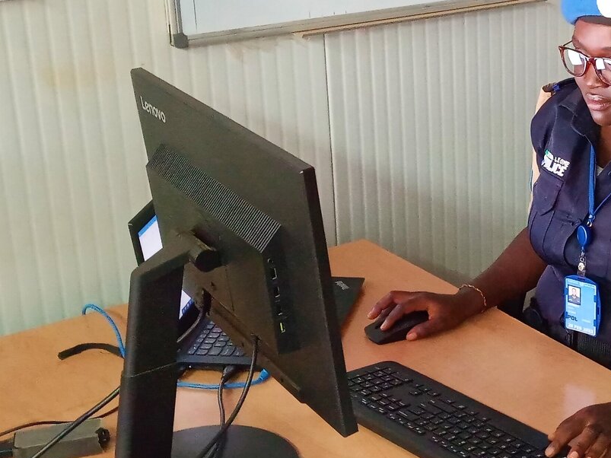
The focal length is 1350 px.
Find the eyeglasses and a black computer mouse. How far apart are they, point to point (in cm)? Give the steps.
Eyeglasses: pixel (598, 65), depth ≈ 211.1 cm
Black computer mouse: pixel (396, 328), depth ≈ 217.3 cm
Offset in the image plane ≈ 52.7 cm
Depth offset = 217.3 - 211.1 = 6.2 cm
Total distance = √(offset in the image plane² + depth offset²) = √(52.7² + 6.2²) = 53.1 cm
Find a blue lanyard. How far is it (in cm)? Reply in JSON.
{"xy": [592, 194], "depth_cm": 221.6}
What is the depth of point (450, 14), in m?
2.728
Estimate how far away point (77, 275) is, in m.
2.366
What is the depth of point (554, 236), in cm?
226.5
